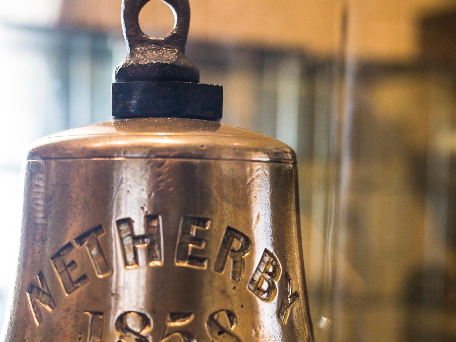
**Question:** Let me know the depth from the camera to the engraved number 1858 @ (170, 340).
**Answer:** ~0.682 m.

